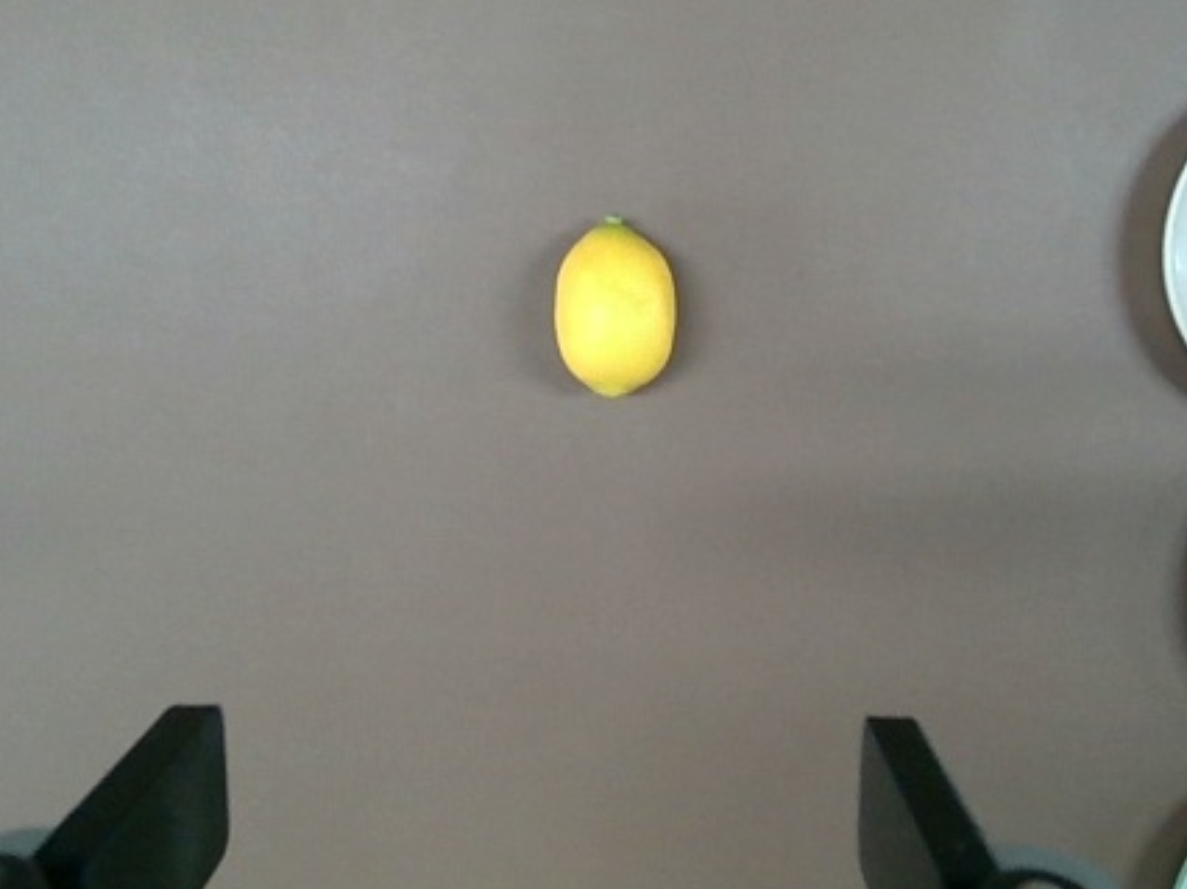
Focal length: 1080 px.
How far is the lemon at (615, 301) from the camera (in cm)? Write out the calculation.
Physical size ≈ 9.0 cm
Endpoints: (615, 218), (615, 394)
Apparent size = 394 − 218 = 176 px
Distance from the camera = focal length × physical size / apparent size = 1080 × 9.0 / 176 = 55.2 cm
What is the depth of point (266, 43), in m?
0.58
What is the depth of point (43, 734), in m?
0.62
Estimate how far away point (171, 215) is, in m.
0.59
